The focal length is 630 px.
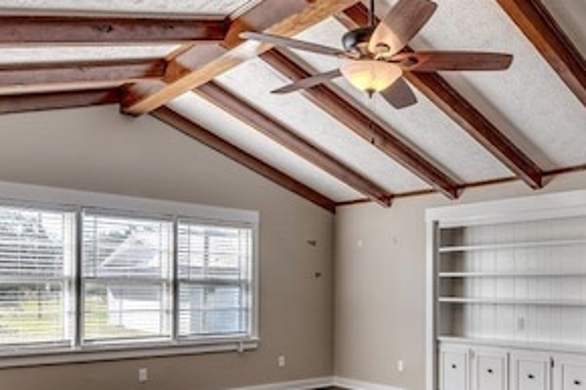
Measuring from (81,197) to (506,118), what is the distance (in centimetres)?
395

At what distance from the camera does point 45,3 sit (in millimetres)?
3760

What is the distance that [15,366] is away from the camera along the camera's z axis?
18.4 ft

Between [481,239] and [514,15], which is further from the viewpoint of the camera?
[481,239]

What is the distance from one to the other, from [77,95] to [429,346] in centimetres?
438

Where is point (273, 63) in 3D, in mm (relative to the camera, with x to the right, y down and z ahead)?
(-132, -993, 5089)

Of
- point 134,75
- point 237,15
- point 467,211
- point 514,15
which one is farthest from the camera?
point 467,211

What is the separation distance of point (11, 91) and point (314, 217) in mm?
3850

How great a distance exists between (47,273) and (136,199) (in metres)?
1.14

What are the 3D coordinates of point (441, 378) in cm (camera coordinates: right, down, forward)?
(165, 204, 663)

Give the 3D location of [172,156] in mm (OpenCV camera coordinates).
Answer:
(-1257, -373, 6891)

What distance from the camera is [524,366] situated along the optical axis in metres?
5.88

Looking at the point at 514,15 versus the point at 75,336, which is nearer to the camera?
the point at 514,15

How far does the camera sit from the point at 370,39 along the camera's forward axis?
323 cm

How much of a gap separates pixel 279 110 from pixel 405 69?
2900 mm

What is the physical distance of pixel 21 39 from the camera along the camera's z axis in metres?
3.98

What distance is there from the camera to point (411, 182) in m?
6.97

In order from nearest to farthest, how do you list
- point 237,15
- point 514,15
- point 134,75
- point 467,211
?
point 514,15
point 237,15
point 134,75
point 467,211

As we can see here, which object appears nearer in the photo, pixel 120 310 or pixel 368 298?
pixel 120 310

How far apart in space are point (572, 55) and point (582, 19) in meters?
0.31

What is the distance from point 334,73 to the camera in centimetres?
354

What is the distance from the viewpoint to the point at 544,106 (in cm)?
490

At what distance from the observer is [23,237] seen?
5876mm
